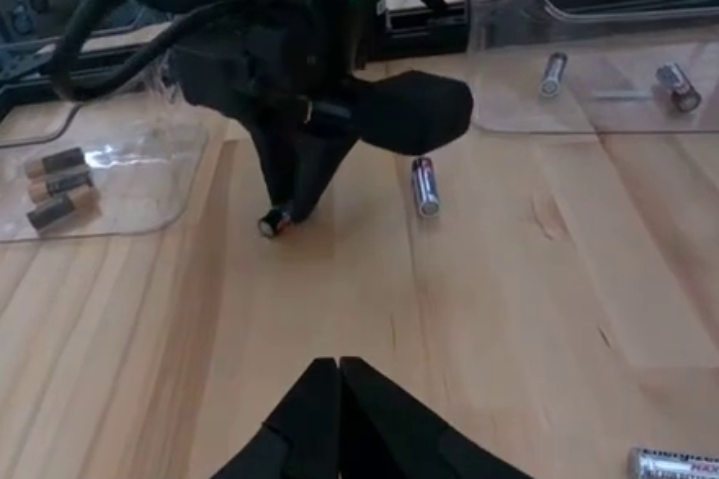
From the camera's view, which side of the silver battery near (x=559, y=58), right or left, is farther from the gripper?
Right.
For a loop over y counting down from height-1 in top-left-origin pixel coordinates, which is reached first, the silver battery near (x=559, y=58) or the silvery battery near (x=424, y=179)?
The silvery battery.
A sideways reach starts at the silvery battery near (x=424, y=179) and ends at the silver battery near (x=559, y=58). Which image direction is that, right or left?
Right.
